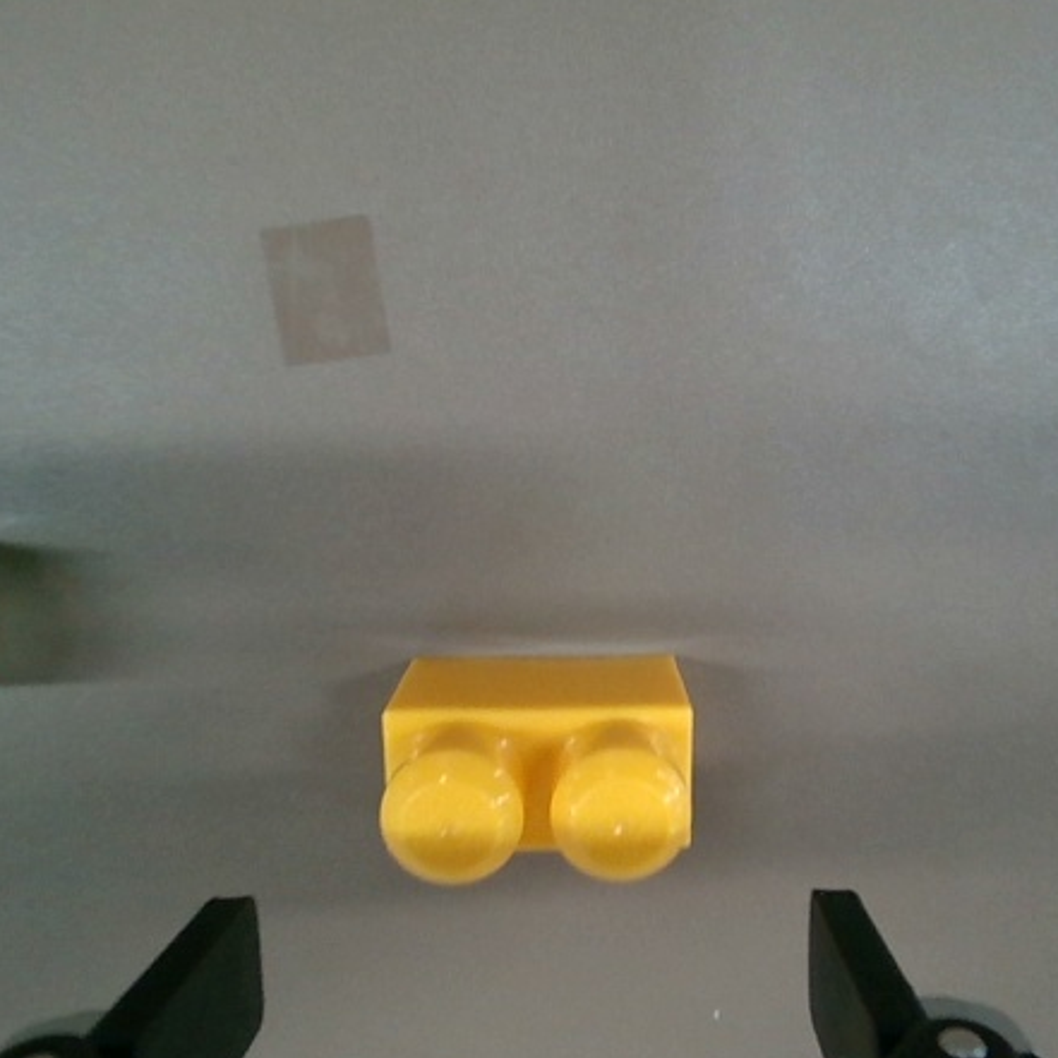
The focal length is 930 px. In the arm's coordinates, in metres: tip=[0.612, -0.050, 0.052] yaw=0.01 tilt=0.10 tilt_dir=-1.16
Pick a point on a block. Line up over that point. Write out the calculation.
Block: pixel (533, 754)
Where the gripper would land: (541, 840)
Gap right in the image ~ -0.001 m
Gap up in the image ~ 0.018 m
Image right, in the arm's axes = (cos(yaw), sin(yaw)) = (cos(0.01), sin(0.01)) = (1.000, 0.010)
Image up, in the arm's axes = (-sin(yaw), cos(yaw)) = (-0.010, 1.000)
Move = gap right * image right + gap up * image up = -0.001 * (1.000, 0.010) + 0.018 * (-0.010, 1.000) = (-0.001, 0.018) m
Target = tip + move = (0.612, -0.050) + (-0.001, 0.018) = (0.611, -0.032) m
Distance to move = sqrt((-0.001)**2 + 0.018**2) = 0.018 m
Lined up to begin with (within 0.02 m)? 0.018 < 0.02, so yes
